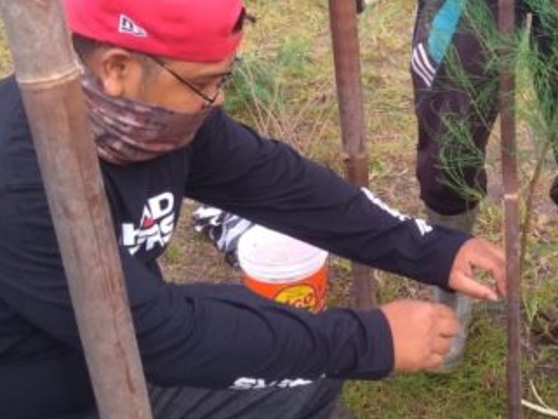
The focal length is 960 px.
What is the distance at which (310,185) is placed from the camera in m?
2.11

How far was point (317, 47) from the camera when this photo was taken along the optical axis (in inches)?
189

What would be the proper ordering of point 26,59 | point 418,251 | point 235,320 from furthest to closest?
point 418,251 > point 235,320 > point 26,59

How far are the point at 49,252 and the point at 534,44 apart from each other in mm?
922

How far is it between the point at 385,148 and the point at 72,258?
259cm

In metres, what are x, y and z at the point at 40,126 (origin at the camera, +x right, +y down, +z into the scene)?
(-0.29, -0.10, 1.23)

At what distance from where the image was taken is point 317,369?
1.73m

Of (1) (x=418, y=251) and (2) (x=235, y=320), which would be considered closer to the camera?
(2) (x=235, y=320)

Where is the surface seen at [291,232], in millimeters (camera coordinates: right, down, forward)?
(30, 49, 2167)

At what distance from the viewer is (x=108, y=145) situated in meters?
1.64

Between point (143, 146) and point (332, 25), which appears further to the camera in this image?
point (332, 25)

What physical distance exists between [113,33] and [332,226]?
30.6 inches

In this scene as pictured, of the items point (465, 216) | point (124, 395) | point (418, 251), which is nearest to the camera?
point (124, 395)

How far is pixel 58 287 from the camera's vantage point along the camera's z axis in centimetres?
162

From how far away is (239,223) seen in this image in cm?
316

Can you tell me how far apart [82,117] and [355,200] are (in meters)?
0.96

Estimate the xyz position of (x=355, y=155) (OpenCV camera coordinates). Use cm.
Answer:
(18, -13, 229)

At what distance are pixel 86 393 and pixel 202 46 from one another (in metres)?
0.82

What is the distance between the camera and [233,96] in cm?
410

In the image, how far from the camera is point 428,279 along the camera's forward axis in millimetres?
2044

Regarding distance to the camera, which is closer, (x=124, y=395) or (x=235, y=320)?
(x=124, y=395)

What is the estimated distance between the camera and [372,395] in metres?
2.54

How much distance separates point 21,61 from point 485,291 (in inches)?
41.4
